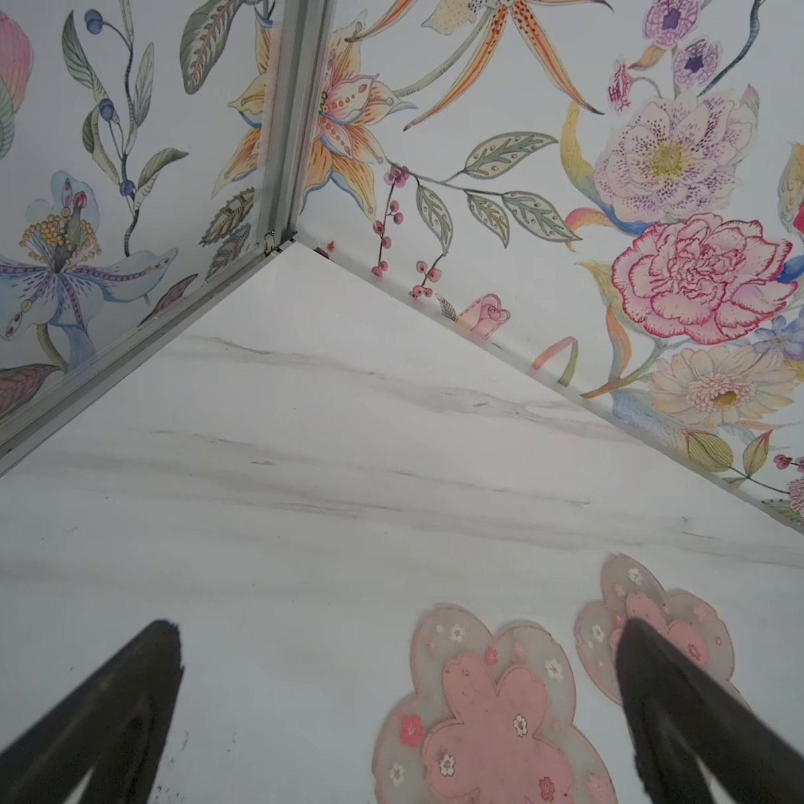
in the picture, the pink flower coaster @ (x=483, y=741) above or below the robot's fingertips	below
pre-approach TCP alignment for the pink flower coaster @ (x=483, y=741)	right by 0.054 m, down by 0.216 m
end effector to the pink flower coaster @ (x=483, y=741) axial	0.096 m
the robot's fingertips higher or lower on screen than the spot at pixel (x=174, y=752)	higher
